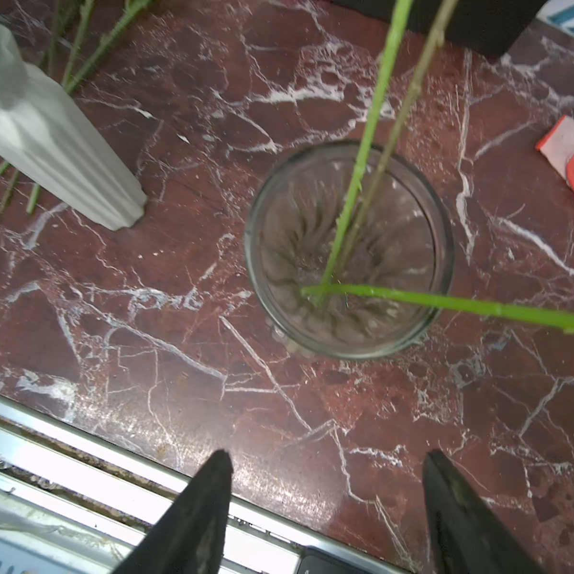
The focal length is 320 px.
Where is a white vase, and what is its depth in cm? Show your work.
Position in the image: (16, 108)
Edge pixels: (12, 165), (70, 97)
Size in pixels = √((70 - 12)² + (165 - 97)²) = 89 px
Actual size ≈ 5.9 cm
Distance from the camera = focal length × actual size / size in pixels = 320 × 5.9 / 89 = 21.2 cm
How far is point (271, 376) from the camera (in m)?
0.338
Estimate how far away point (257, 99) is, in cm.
39.9
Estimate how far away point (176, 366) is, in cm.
32.7
